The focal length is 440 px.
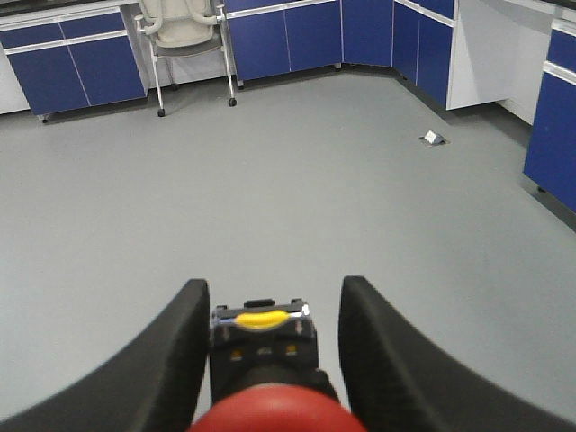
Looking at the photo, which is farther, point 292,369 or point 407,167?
point 407,167

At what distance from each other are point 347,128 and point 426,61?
57.3 centimetres

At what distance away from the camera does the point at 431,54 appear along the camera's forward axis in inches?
95.88

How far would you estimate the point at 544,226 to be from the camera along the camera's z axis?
1645mm

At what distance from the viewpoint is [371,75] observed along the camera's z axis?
3.195 metres

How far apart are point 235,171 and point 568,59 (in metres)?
1.455

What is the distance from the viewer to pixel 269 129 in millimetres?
2662

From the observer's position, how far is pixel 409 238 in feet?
5.513

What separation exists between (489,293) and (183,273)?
3.460ft

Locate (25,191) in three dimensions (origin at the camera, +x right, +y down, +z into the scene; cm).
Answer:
(-133.8, -2.9, 239.2)

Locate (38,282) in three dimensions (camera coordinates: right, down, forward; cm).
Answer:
(-92.6, 33.2, 174.3)

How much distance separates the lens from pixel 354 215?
184.3 cm

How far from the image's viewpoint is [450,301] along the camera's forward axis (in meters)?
1.407

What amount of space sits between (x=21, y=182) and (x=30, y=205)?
31.6 cm

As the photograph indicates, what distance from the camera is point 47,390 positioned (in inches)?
51.91

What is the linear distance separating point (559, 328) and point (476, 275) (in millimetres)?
275

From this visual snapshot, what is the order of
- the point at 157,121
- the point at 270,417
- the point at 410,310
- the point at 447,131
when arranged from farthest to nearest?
the point at 157,121, the point at 447,131, the point at 410,310, the point at 270,417

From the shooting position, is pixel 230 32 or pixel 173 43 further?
pixel 230 32

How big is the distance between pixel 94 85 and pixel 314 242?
2162 mm

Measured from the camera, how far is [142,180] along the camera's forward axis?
232.3 centimetres

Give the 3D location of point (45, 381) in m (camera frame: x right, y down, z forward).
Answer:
(-0.695, 0.555, 1.349)

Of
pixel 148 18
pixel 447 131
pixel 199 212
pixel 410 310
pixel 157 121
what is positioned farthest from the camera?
pixel 157 121

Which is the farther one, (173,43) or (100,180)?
(173,43)
